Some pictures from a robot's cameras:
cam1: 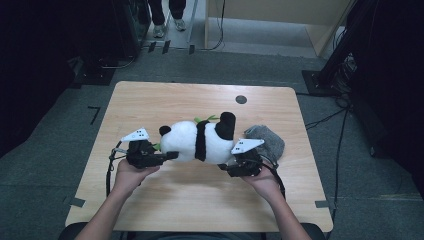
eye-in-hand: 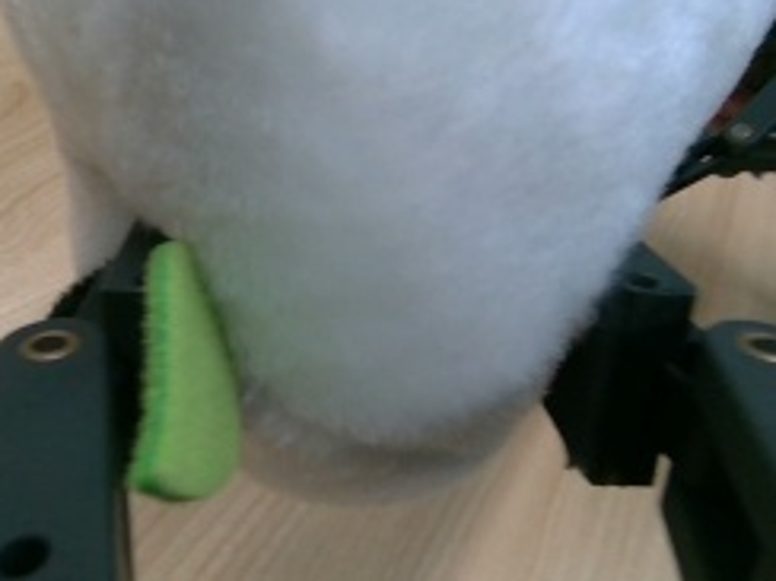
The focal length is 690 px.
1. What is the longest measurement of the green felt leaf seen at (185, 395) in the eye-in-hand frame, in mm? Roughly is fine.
27 mm
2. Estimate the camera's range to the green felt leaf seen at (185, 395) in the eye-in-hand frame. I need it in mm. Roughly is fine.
74 mm
